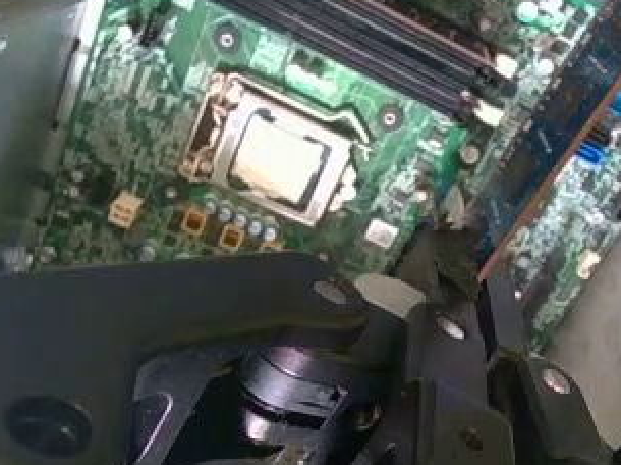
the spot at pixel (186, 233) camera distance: 15.5 inches.
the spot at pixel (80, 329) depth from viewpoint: 3.3 inches.
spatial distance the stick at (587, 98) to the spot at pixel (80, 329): 3.8 inches.
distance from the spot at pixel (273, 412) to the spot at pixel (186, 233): 11.5 inches.
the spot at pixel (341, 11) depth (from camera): 13.2 inches.
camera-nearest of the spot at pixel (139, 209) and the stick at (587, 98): The stick at (587, 98).
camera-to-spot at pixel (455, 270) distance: 5.7 inches.
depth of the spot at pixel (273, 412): 4.2 inches.
